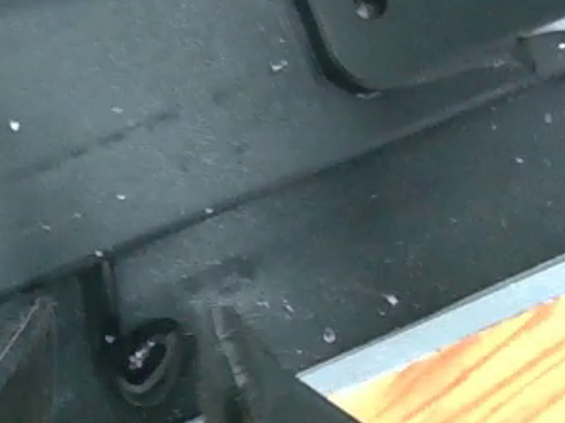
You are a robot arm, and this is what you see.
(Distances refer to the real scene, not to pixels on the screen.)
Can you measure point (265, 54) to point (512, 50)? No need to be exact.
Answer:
5 cm
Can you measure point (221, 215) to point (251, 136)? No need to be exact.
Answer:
2 cm
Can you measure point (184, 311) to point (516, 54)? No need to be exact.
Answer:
8 cm
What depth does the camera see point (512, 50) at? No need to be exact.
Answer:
16 cm
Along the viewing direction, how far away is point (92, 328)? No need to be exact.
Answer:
15 cm
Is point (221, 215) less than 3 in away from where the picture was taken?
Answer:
No
